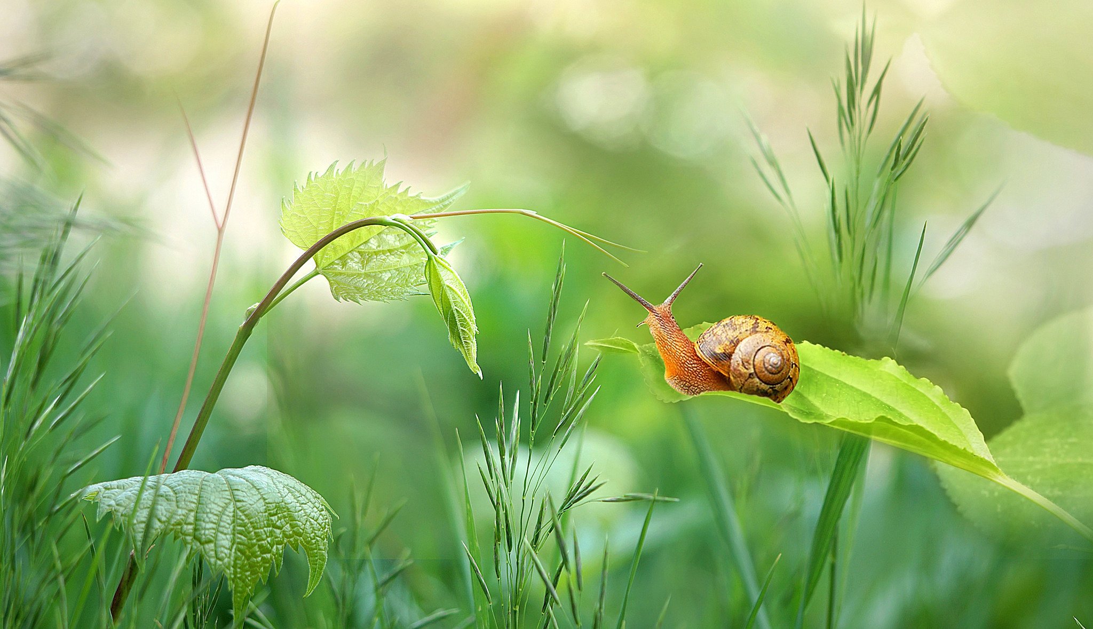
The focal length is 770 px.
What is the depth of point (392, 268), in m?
0.133
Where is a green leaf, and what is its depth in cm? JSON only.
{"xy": [863, 402], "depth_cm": 14.7}
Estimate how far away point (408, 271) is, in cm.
13.2
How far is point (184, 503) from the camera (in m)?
0.113
